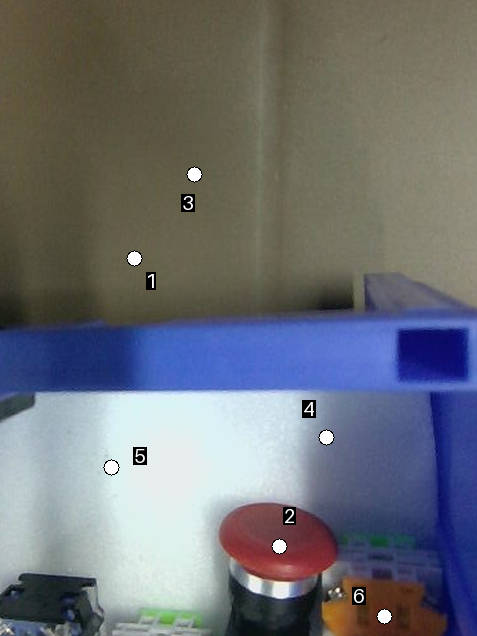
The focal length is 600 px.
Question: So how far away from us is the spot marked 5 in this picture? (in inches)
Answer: 9.0 inches

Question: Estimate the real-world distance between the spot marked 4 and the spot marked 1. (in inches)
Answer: 4.1 inches

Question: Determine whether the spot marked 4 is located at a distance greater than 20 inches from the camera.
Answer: no

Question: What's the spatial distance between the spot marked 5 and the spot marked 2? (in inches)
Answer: 2.9 inches

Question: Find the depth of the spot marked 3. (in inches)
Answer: 9.3 inches

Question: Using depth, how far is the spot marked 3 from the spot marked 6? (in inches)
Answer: 6.7 inches

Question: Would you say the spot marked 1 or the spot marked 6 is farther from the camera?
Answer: the spot marked 1

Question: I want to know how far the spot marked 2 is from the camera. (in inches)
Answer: 7.5 inches

